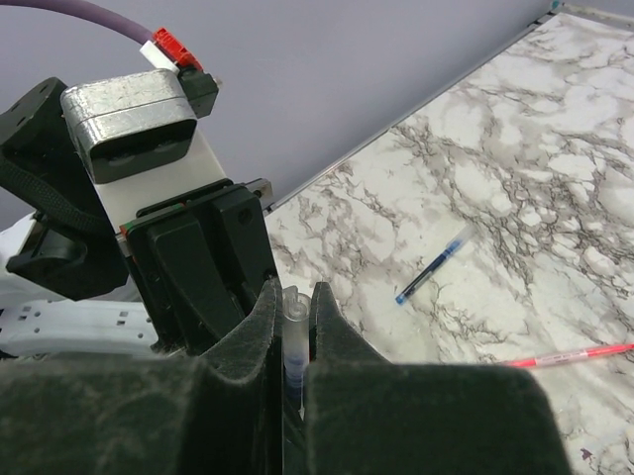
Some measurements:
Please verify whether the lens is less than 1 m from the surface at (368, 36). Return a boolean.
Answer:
true
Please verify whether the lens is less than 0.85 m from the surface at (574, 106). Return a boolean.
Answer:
true
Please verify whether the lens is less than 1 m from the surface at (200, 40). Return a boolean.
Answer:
true
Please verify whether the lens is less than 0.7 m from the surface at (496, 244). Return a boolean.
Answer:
true
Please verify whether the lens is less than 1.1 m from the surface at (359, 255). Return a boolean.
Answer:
true
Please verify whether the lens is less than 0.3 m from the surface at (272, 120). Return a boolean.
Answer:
false
